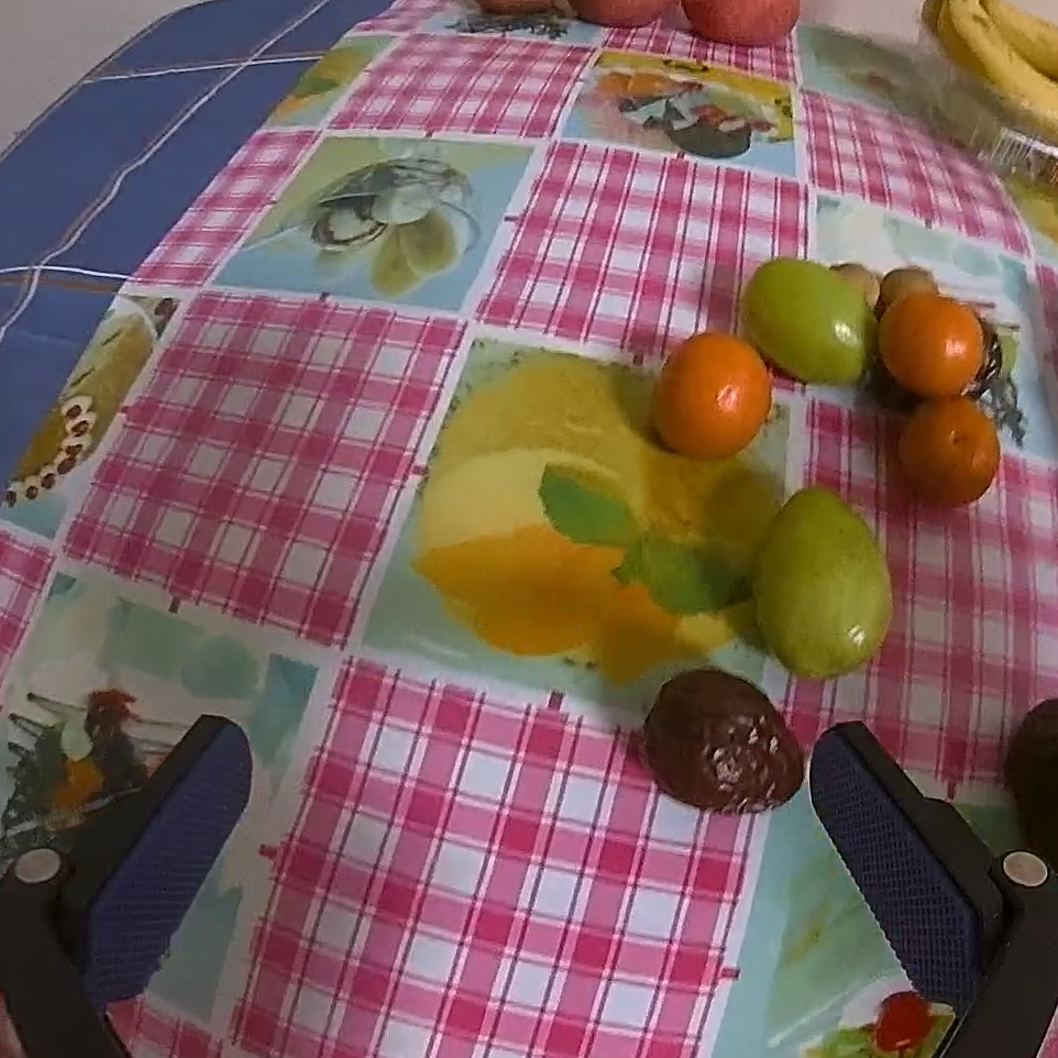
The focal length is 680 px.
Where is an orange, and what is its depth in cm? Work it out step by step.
Location: (712, 392)
Opposite edges: (659, 376), (765, 418)
Size in the image = sqrt((765 - 659)^2 + (418 - 376)^2) = 114 px
Real size ≈ 3.4 cm
Depth = focal length * real size / size in the image = 680 * 3.4 / 114 = 20.3 cm
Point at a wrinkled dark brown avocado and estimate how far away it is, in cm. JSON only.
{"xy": [718, 749], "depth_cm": 14.6}
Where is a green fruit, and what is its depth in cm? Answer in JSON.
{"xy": [822, 591], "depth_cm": 15.9}
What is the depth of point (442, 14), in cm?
37.5
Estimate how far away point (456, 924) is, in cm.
15.5
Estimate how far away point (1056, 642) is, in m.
0.179
